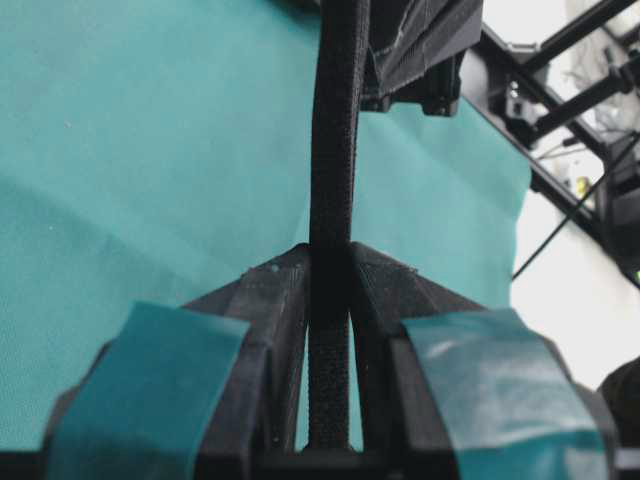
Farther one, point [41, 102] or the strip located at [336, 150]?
point [41, 102]
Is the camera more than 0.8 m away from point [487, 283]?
nope
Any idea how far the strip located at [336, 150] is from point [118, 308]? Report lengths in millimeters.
222
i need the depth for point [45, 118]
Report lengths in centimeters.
35.5
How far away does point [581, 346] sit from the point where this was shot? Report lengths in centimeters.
61.1
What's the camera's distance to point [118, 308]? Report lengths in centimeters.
32.9
